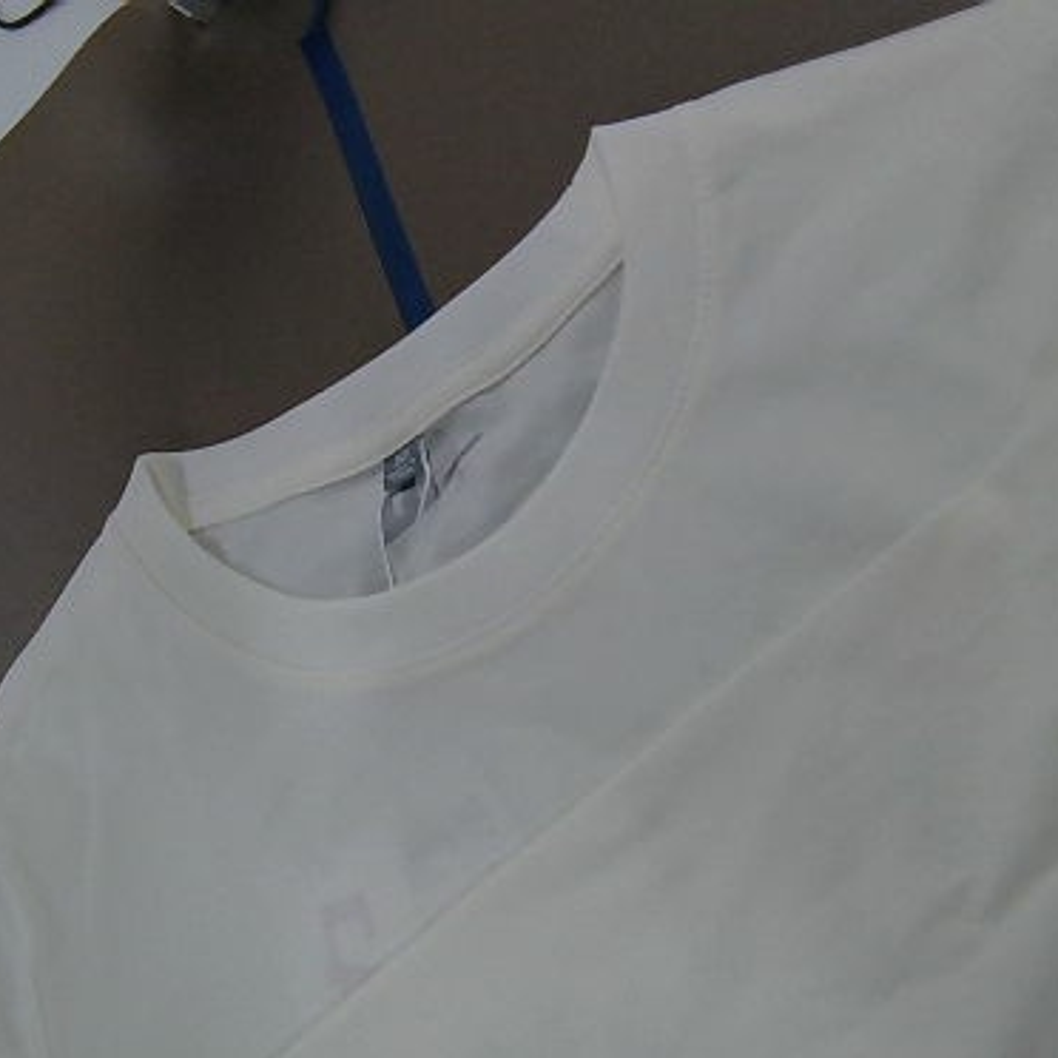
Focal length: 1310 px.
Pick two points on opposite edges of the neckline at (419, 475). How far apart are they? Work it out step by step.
Real size ≈ 17.5 cm
Endpoints: (205, 630), (703, 270)
Size in pixels = √((703 - 205)² + (630 - 270)²) = 614 px
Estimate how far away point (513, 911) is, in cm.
33.4
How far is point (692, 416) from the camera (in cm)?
32.1
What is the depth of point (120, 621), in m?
0.420
